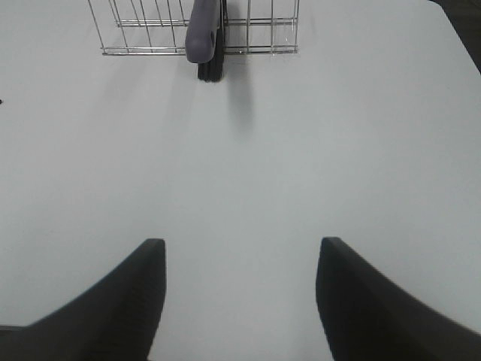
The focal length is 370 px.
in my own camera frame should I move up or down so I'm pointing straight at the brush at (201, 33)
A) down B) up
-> B
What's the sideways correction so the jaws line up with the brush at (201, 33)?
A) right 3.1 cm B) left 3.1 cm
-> B
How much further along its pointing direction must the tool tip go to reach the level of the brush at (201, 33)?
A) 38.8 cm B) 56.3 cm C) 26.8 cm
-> C
